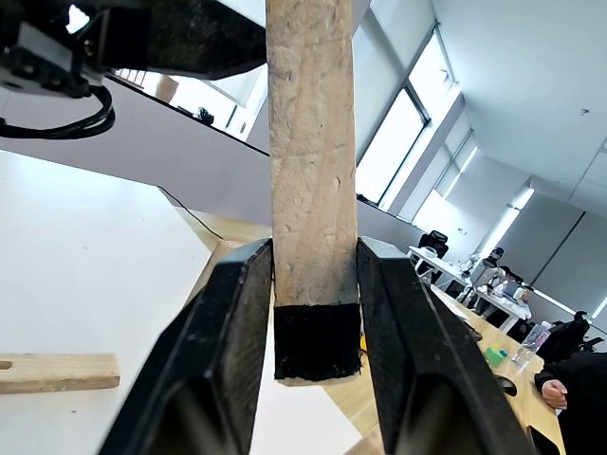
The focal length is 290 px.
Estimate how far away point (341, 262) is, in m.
0.10
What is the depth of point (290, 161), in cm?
9.5
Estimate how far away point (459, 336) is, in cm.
6.0
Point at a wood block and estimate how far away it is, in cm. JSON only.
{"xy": [26, 373], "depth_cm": 29.3}
